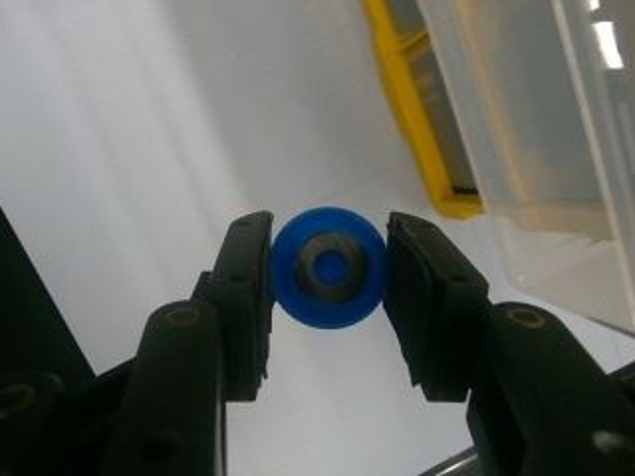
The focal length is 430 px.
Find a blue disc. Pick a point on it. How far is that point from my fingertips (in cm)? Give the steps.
Where the fingertips would meet: at (329, 263), depth ≈ 11.2 cm
Blue disc: at (328, 248), depth ≈ 8.9 cm
Forward = object depth - fingertip depth = 8.9 - 11.2 = -2.3 cm
Right of the fingertips ≈ -0.2 cm
Down from the fingertips ≈ -0.4 cm
Straight-line distance = sqrt(forward^2 + right^2 + down^2) = sqrt((-2.3)^2 + (-0.2)^2 + (-0.4)^2) = 2.3 cm
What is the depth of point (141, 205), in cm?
33.8
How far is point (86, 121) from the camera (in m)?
0.323
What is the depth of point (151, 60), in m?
0.325
